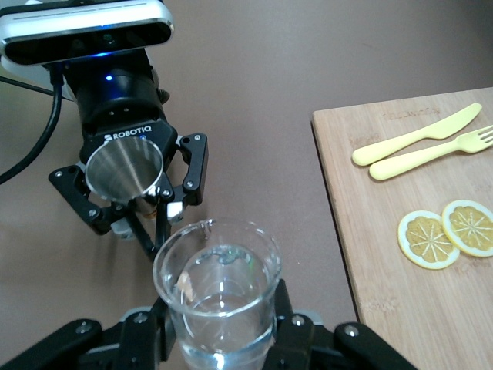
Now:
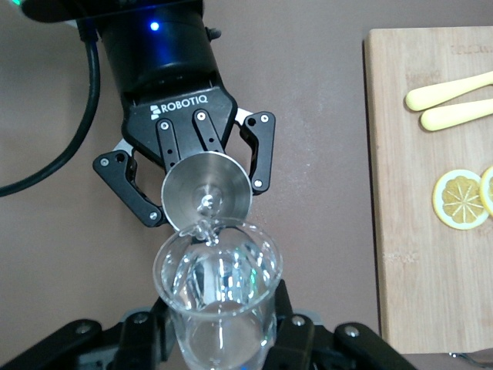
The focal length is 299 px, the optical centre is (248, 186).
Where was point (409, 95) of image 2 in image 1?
[354, 153]
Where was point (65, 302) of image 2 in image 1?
out of view
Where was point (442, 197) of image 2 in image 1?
[407, 238]
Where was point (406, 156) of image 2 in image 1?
[363, 205]
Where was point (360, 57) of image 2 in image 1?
[310, 133]
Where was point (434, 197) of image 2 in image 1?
[399, 239]
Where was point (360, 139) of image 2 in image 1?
[321, 197]
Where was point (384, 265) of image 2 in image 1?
[363, 316]
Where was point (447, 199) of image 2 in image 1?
[412, 239]
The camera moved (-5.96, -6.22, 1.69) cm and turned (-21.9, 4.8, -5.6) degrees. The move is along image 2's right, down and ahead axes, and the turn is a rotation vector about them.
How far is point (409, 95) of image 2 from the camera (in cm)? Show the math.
In image 1: (354, 153)
Lens distortion: small
Without the rotation = (354, 153) rotated by (21.9, -4.8, 5.6) degrees = (346, 40)
Disparity in x = 346 − 409 = -63 px
Pixels from centre = 346 − 248 = 98 px
Depth = (focal length × move right − pixels from centre × move ahead) / disparity = (299 × (-5.96) − 98 × 1.69) / (-63) = (-1782.04 − 165.62) / (-63) = -1947.66 / (-63) = 30.9 cm
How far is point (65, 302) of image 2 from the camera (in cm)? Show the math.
In image 1: out of view, so can't triangulate
Depth ≈ 30.3 cm
